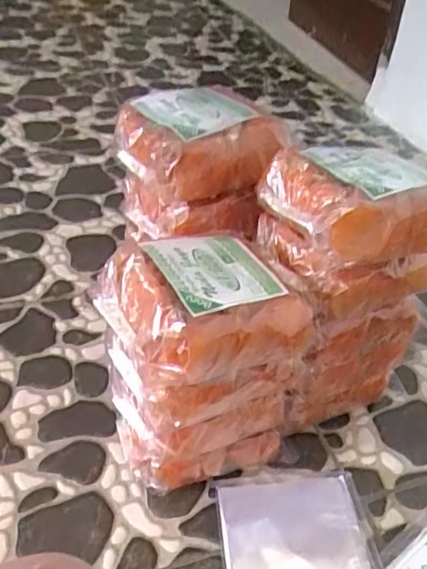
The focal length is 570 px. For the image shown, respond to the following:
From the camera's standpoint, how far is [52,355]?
68.4 cm

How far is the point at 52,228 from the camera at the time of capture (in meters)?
0.850

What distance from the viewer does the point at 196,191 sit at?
0.521 meters

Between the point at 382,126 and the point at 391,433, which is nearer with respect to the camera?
the point at 391,433

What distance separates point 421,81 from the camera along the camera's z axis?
1156 mm

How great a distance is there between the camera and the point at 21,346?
2.249ft

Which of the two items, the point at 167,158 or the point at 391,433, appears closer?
the point at 167,158

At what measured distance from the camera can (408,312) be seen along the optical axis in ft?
1.783

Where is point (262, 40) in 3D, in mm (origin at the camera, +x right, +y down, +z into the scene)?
(122, -593, 1440)

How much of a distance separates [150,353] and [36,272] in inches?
17.01

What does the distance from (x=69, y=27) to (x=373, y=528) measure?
115.5 cm

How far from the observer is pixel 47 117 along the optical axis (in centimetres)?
107.2

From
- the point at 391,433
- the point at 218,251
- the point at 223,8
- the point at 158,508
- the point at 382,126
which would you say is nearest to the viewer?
the point at 218,251

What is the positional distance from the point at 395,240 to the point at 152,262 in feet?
0.629

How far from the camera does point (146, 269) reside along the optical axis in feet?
1.444

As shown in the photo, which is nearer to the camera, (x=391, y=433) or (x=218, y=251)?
(x=218, y=251)

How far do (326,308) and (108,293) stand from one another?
0.185m

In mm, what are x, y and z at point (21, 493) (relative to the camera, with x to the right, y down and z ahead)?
(-189, 206, 550)

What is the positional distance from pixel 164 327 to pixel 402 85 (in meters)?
0.966

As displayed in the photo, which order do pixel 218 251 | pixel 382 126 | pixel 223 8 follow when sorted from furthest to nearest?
pixel 223 8 → pixel 382 126 → pixel 218 251

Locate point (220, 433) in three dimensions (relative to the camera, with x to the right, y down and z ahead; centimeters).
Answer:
(0.6, 13.8, 51.4)

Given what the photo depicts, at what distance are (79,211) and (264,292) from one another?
20.92 inches

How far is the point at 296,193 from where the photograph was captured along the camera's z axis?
47.0 centimetres
